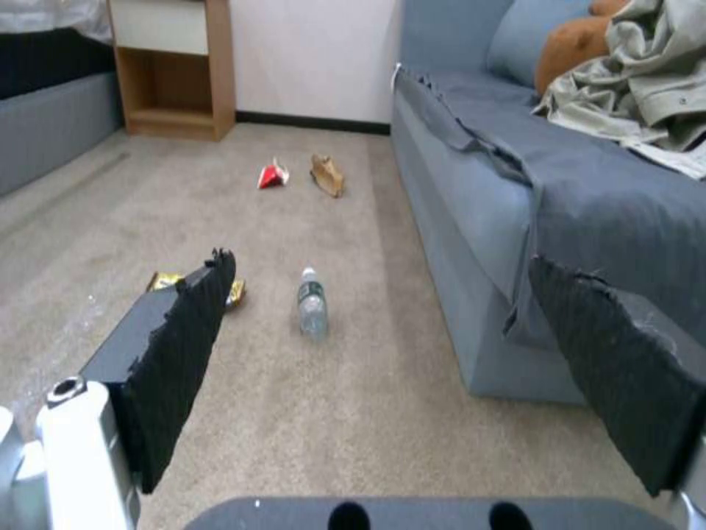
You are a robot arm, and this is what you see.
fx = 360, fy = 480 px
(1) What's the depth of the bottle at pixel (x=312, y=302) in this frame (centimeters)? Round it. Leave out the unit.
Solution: 71
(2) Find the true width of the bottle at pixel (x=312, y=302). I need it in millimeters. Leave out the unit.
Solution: 56
